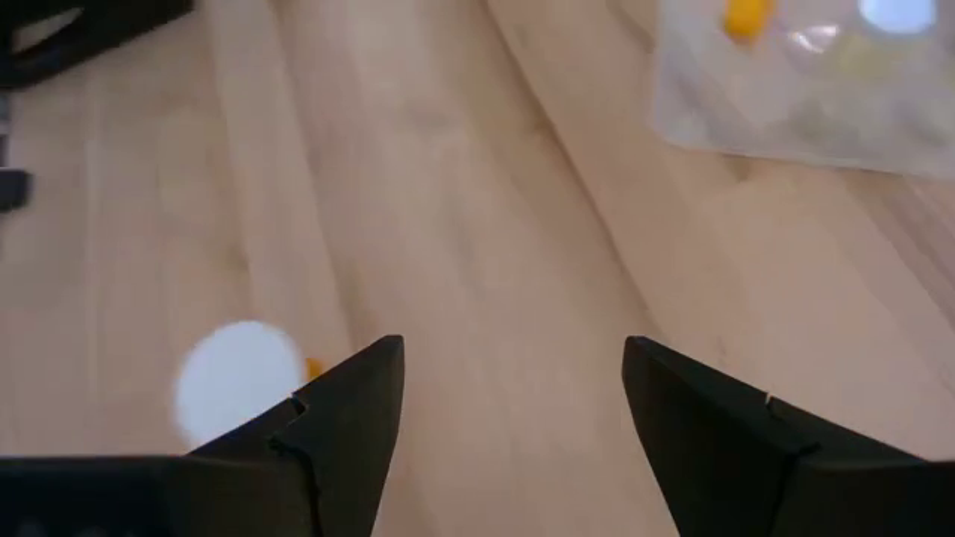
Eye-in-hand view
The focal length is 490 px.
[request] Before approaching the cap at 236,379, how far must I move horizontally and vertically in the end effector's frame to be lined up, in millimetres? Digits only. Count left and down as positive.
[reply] [96, 43]
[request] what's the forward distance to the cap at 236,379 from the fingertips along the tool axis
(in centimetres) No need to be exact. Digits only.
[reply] 5
